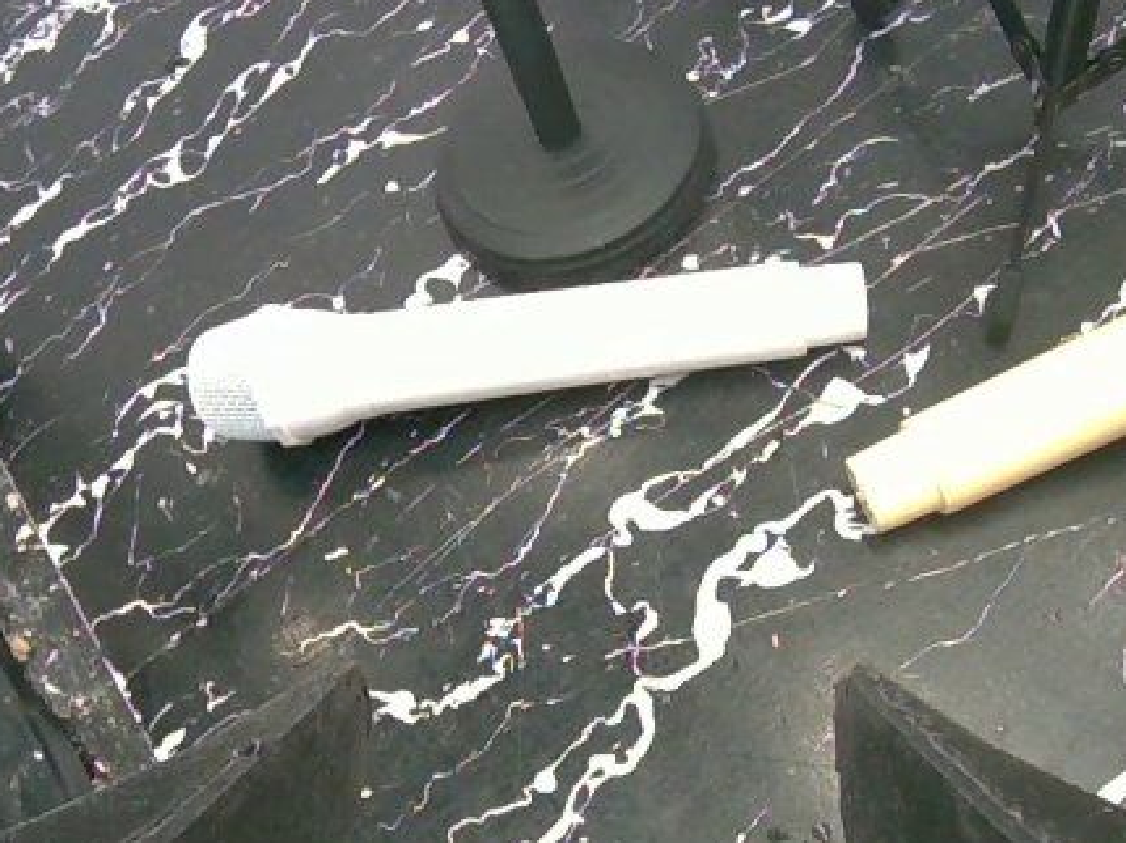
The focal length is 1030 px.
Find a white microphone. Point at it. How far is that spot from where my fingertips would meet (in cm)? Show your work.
Where the fingertips would meet: pixel (596, 691), depth: about 14.9 cm
White microphone: pixel (286, 375), depth: about 34.7 cm
Ahead = object depth - fingertip depth = 34.7 - 14.9 = 19.8 cm
Right of the fingertips: about -10.7 cm
Down from the fingertips: about -8.0 cm
Distance = sqrt(ahead^2 + right^2 + down^2) = sqrt(19.8^2 + (-10.7)^2 + (-8.0)^2) = 23.9 cm
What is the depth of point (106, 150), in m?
0.474
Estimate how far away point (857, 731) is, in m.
0.136
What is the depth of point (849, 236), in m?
0.366
